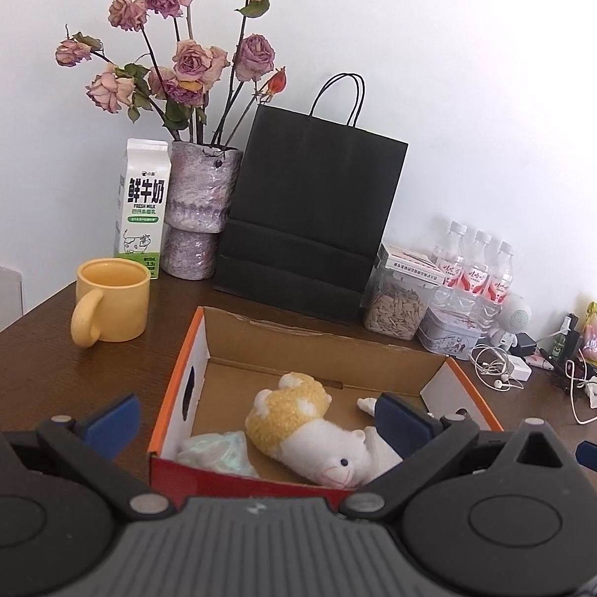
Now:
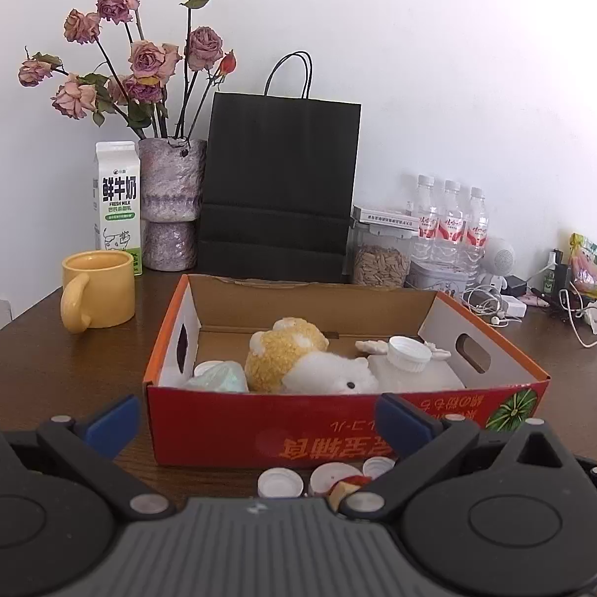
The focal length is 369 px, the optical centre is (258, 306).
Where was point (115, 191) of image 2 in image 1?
[141, 193]
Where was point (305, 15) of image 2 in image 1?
[365, 33]
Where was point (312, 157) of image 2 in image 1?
[348, 189]
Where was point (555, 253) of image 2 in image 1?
[570, 318]
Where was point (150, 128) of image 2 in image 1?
[186, 131]
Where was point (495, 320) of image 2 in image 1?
[497, 384]
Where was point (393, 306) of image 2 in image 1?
[401, 366]
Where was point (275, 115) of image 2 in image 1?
[318, 139]
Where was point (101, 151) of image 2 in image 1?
[132, 148]
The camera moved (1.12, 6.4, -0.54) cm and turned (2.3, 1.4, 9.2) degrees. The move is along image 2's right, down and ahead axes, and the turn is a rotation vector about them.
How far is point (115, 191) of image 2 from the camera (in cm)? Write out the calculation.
In image 1: (141, 193)
Lens distortion: too large to triangulate
Depth by eye: about 55.1 cm
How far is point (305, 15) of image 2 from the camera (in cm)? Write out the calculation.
In image 1: (365, 33)
Lens distortion: too large to triangulate
Depth by eye: about 56.1 cm
